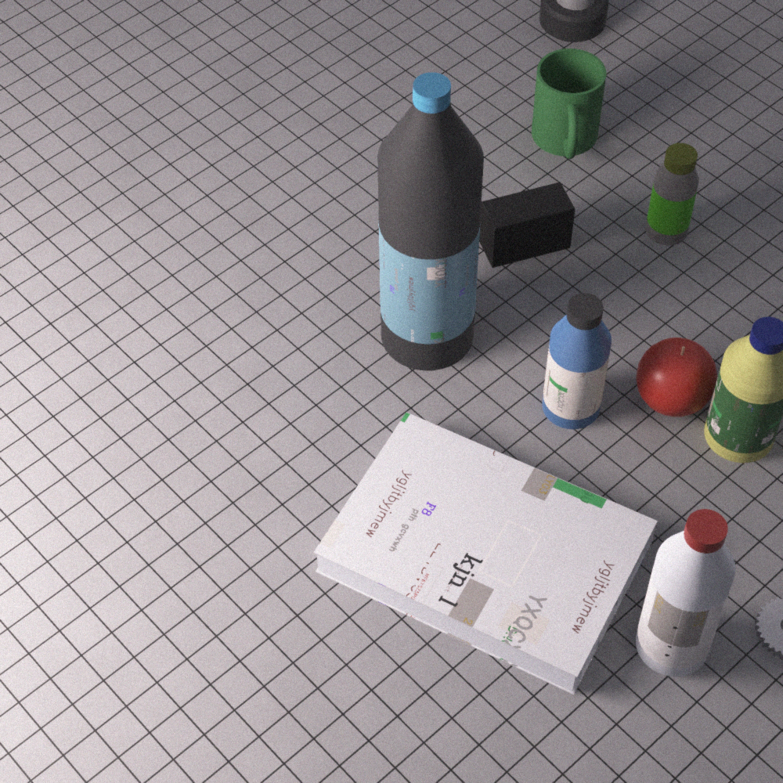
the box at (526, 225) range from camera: 1.5 metres
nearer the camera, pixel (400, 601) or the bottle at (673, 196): pixel (400, 601)
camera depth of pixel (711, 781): 1.2 metres
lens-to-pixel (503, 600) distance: 1.2 metres
